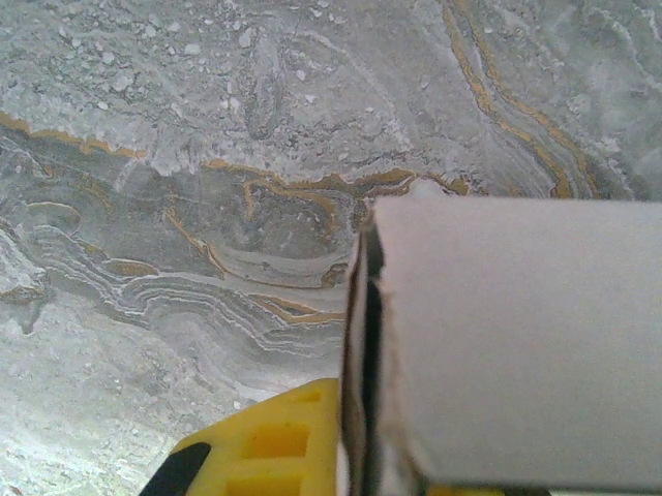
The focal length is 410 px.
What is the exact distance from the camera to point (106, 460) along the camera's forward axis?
0.142 m

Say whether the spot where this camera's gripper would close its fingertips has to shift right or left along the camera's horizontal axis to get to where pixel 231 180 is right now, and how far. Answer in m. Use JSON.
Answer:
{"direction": "left", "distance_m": 0.033}

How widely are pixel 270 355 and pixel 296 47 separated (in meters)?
0.095

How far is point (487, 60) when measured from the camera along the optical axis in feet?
0.377

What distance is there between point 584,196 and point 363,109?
0.072 metres

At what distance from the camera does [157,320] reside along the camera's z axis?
0.132 metres

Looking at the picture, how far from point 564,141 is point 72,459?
19.4 cm

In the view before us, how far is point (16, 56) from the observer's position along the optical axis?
0.116 meters

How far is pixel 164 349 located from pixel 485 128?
0.402ft

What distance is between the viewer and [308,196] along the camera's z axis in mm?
123

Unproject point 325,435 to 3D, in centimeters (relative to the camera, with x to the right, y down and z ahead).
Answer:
(-0.2, 3.0, 6.5)

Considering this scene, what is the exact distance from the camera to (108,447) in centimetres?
14.1

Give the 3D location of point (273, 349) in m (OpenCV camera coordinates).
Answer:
(-0.020, 0.033, 0.133)

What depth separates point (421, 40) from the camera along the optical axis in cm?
11.4

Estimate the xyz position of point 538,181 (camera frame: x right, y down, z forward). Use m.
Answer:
(0.061, -0.020, 0.122)

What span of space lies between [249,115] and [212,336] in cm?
7.1

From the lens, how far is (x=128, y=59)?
0.116m

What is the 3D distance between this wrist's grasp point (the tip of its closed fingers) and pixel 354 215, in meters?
0.055

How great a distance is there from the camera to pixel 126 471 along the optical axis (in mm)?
143

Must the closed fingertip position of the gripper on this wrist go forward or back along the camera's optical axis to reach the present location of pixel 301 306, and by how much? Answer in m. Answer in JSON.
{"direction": "forward", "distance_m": 0.037}

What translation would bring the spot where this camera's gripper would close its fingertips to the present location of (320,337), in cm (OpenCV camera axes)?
(-0.6, -0.6, 3.9)

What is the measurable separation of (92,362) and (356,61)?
12.8 centimetres
